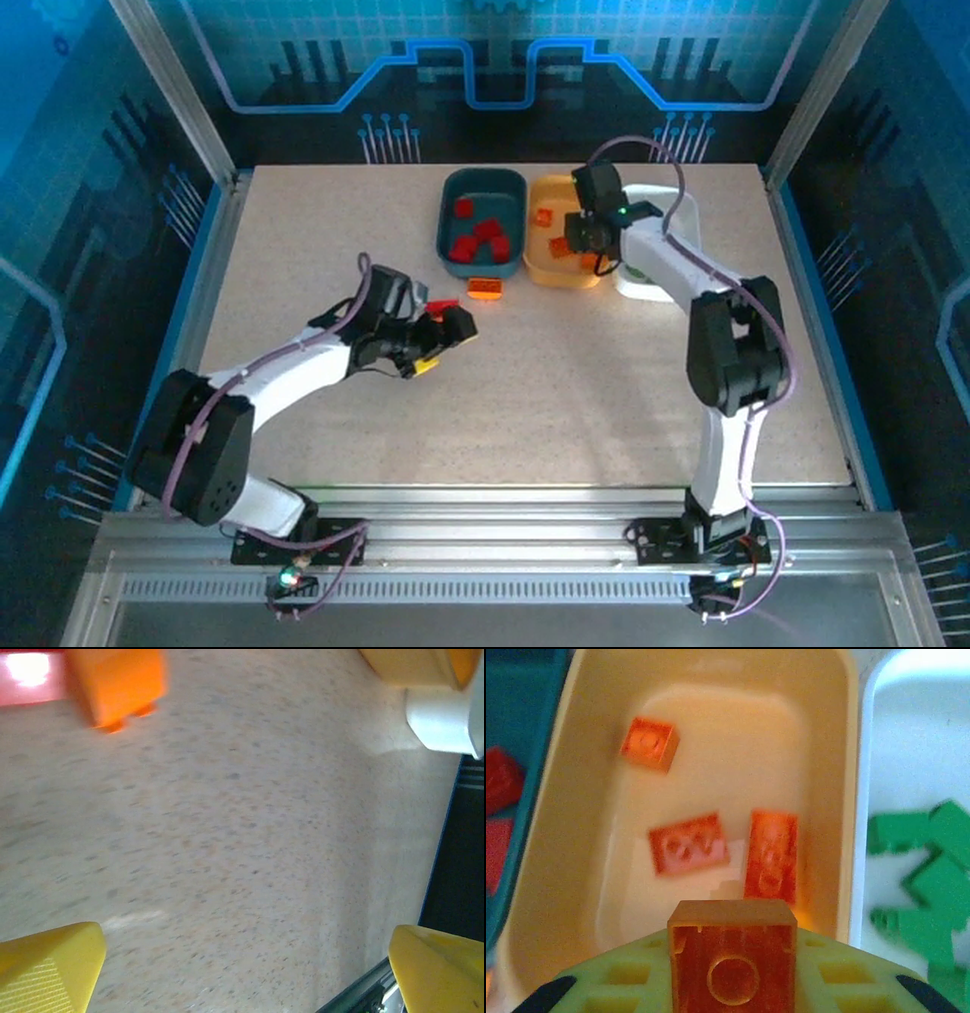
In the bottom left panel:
do i go right to grab the red lego located at x=26, y=670?
A) No
B) Yes
Answer:
A
Is the gripper lined up with the orange lego located at x=121, y=682 to within 0.04 m?
A) Yes
B) No
Answer:
B
Distance the end effector must still advance to draw level with the red lego located at x=26, y=670?
A) 0.101 m
B) 0.025 m
C) 0.051 m
D) 0.013 m
Answer:
B
would 0.1 m of forward travel leave the gripper short of the orange lego located at x=121, y=682
A) No
B) Yes
Answer:
A
